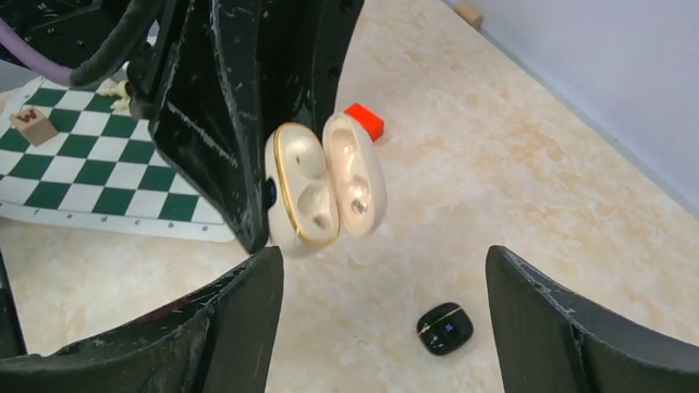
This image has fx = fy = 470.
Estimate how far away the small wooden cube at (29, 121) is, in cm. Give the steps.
Real size ≈ 4.4 cm
Endpoints: (19, 111), (47, 139)
Apparent size = √((47 − 19)² + (139 − 111)²) = 40 px
Depth = focal length × real size / apparent size = 470 × 4.4 / 40 = 51.7 cm
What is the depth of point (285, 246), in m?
0.185
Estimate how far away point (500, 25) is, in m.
0.783
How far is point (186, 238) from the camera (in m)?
0.514
